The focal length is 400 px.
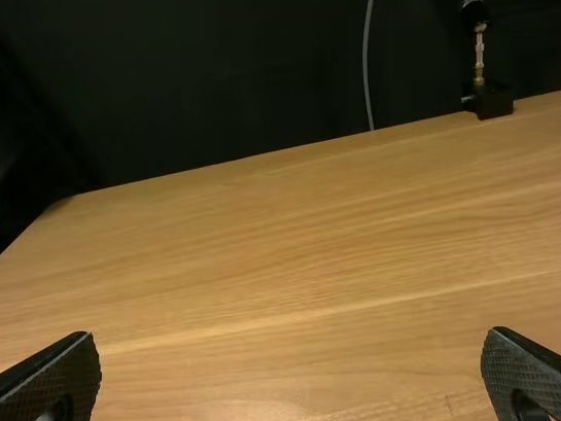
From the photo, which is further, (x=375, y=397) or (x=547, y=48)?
(x=547, y=48)

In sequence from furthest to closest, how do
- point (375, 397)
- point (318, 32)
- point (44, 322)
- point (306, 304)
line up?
point (318, 32) → point (44, 322) → point (306, 304) → point (375, 397)

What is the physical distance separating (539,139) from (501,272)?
0.811 feet

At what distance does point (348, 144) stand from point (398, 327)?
34.1 centimetres

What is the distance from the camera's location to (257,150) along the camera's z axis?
724mm

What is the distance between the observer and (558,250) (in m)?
0.31

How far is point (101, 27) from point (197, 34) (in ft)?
0.48

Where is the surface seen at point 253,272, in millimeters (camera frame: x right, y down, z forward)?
(-24, 57, 370)

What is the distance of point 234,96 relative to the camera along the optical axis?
2.212 feet

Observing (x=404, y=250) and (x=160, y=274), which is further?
(x=160, y=274)

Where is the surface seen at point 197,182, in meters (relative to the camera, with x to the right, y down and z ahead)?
(-0.119, -0.040, 0.576)

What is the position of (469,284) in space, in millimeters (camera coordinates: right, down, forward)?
(141, 55, 299)

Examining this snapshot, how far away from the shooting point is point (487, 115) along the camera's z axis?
1.781 feet

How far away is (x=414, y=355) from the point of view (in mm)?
258

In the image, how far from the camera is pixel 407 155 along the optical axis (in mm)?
503

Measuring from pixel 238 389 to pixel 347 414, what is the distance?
0.243 ft

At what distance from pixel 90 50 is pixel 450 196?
1.898ft

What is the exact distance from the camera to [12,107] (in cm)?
63.9

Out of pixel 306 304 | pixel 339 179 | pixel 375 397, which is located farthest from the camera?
pixel 339 179

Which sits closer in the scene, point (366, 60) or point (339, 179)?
point (339, 179)

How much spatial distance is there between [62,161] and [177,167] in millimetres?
204

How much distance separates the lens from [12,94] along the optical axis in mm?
643

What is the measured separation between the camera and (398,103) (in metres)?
0.68
